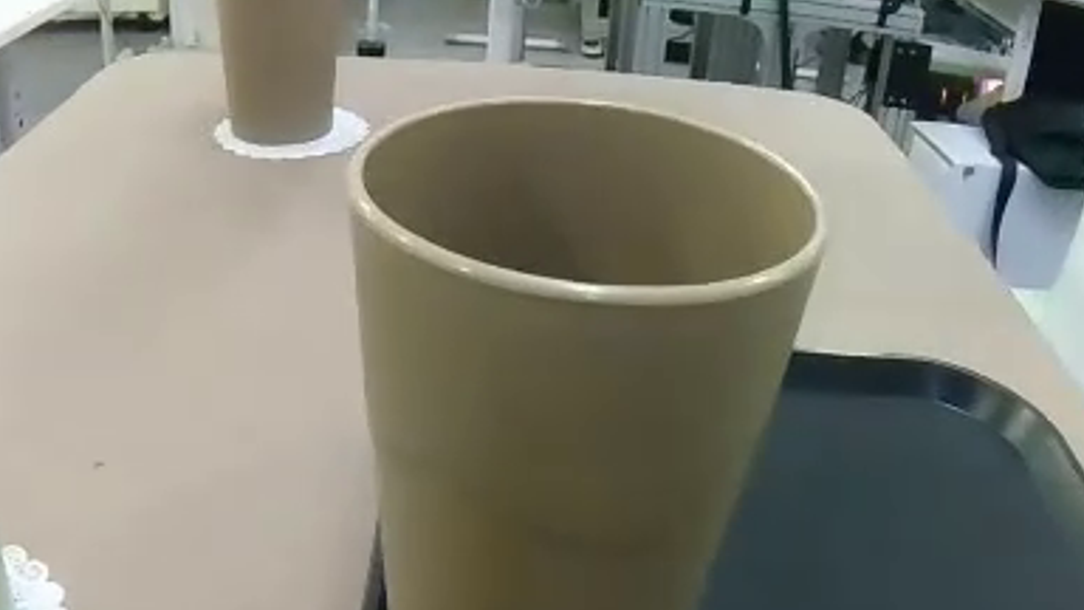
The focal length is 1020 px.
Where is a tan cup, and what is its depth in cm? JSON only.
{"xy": [611, 456], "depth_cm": 16.3}
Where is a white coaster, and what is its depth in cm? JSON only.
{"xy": [317, 148], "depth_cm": 61.2}
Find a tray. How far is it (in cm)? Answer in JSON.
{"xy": [924, 535], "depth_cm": 33.6}
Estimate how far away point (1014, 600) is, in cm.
30.8
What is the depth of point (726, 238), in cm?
20.8
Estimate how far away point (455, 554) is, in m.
0.19
